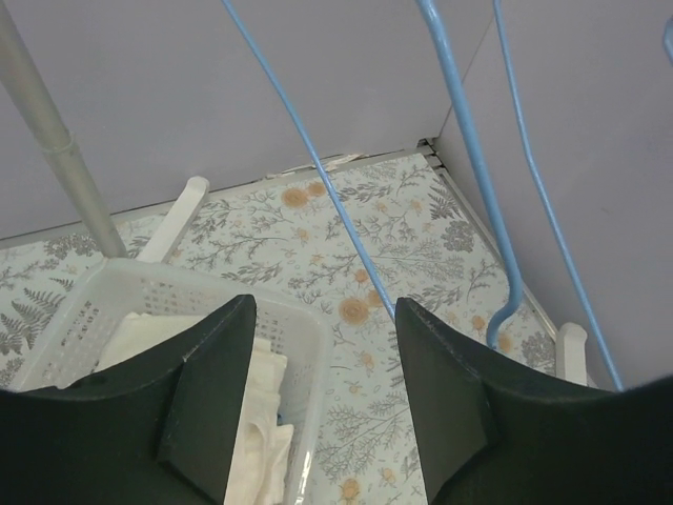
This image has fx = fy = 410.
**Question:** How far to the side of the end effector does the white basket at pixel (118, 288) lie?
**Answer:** left: 22.3 cm

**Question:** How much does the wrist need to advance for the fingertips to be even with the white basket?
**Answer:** 16.9 cm

